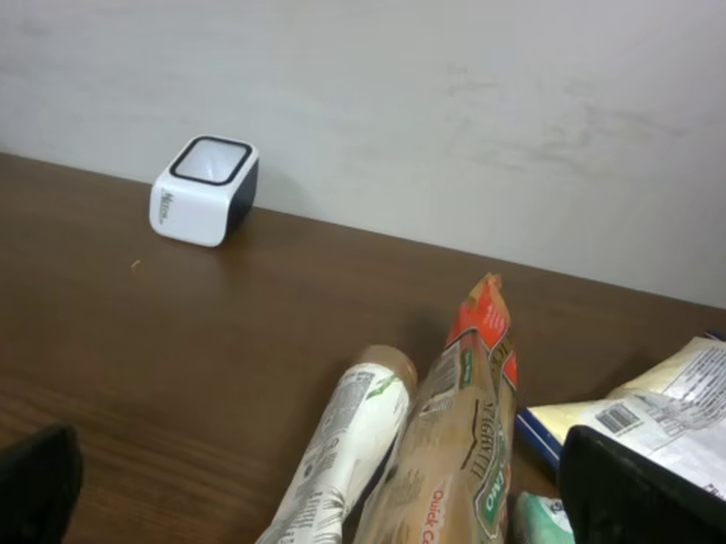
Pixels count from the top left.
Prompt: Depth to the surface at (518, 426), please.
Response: Roughly 33.3 centimeters from the viewpoint.

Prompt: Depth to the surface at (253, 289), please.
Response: Roughly 47.6 centimeters from the viewpoint.

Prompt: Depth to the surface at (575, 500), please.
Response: Roughly 9.3 centimeters from the viewpoint.

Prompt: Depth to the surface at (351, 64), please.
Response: Roughly 56.1 centimeters from the viewpoint.

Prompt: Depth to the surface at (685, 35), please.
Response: Roughly 50.6 centimeters from the viewpoint.

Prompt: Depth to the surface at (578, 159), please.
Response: Roughly 57.1 centimeters from the viewpoint.

